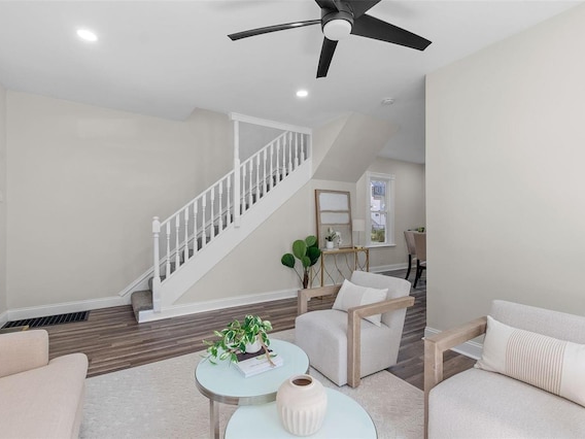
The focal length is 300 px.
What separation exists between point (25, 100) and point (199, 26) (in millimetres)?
2974

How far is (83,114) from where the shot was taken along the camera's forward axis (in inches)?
166

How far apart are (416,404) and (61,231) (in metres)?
4.58

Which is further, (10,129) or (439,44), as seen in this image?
(10,129)

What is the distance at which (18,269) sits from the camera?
3.86 meters

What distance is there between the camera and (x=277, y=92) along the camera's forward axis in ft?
11.9

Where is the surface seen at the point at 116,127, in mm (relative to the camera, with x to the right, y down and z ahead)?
(-2520, -1331, 4437)

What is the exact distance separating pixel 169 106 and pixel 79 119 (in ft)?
3.97

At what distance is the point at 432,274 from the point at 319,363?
1518 millimetres

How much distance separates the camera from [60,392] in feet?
4.88

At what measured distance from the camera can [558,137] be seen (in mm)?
2152

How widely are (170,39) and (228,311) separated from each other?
3.19m

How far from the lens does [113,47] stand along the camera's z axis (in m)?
2.72

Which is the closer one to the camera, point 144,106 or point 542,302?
point 542,302

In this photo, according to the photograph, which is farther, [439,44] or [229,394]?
[439,44]

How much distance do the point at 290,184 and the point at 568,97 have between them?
11.5 feet

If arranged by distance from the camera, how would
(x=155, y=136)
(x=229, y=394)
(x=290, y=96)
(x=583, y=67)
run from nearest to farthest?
(x=229, y=394), (x=583, y=67), (x=290, y=96), (x=155, y=136)

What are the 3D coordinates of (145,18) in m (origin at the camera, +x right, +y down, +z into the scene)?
(-1.10, -1.51, 2.30)

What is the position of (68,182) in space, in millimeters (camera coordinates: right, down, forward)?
(-2997, -492, 4162)

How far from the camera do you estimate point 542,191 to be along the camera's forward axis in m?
2.24

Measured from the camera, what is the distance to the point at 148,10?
2.22 meters

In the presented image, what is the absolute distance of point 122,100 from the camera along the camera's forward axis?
401 centimetres

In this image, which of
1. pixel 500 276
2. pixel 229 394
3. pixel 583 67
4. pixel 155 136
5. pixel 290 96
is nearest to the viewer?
pixel 229 394
